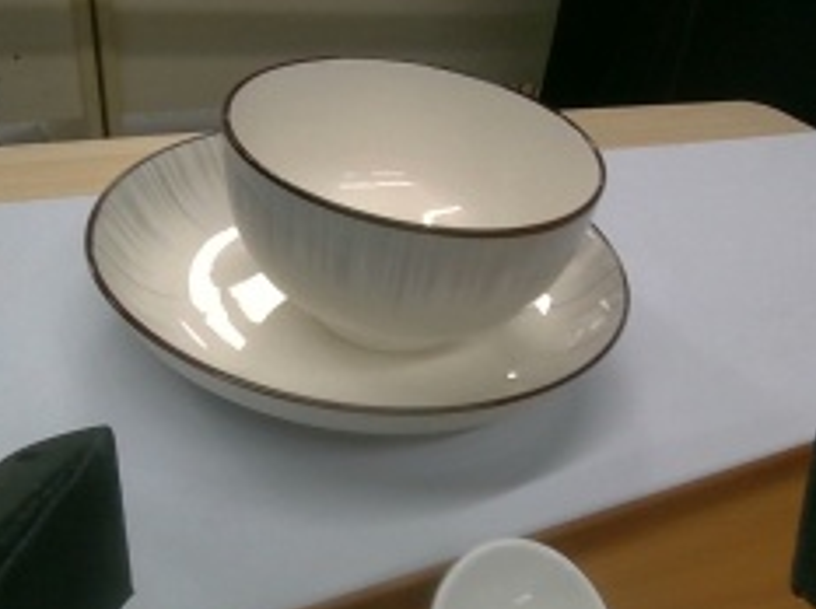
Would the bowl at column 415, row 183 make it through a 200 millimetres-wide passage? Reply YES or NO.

YES

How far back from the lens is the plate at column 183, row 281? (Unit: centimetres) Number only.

26.6

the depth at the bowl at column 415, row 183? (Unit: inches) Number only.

10.7

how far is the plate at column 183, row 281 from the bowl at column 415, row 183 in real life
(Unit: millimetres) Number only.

89

